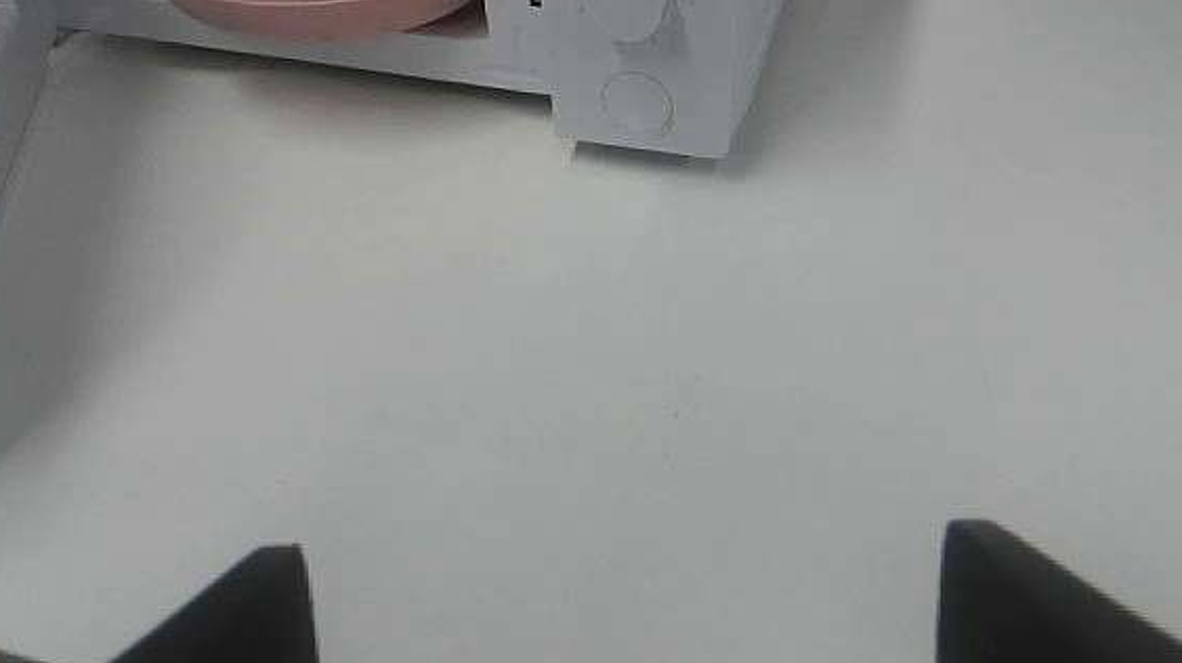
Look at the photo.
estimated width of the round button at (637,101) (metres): 0.034
